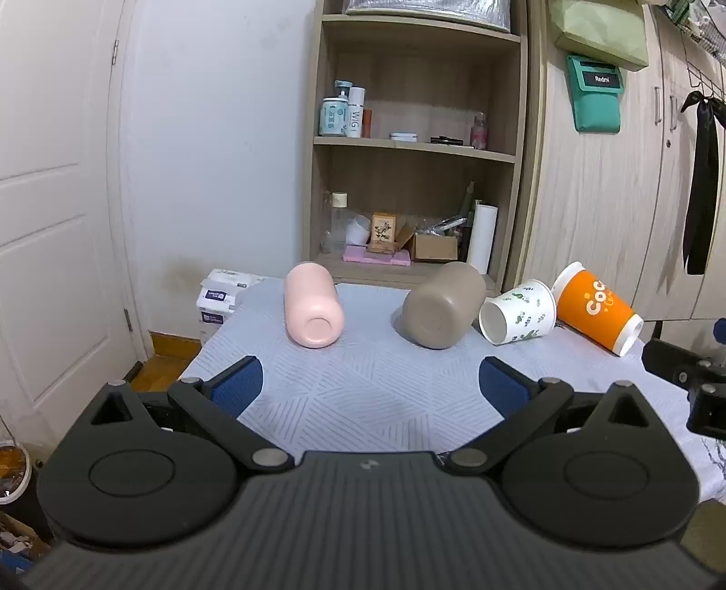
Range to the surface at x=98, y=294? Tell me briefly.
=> Maybe 1026 mm.
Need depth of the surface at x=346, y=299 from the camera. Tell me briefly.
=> It's roughly 471 mm from the lens.
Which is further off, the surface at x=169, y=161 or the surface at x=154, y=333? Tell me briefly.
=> That would be the surface at x=154, y=333.
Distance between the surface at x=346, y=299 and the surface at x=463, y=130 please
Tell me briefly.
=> Around 753 mm.
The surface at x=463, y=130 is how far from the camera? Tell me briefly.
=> Approximately 941 mm.
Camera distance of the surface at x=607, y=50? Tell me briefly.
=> Estimated at 435 mm.
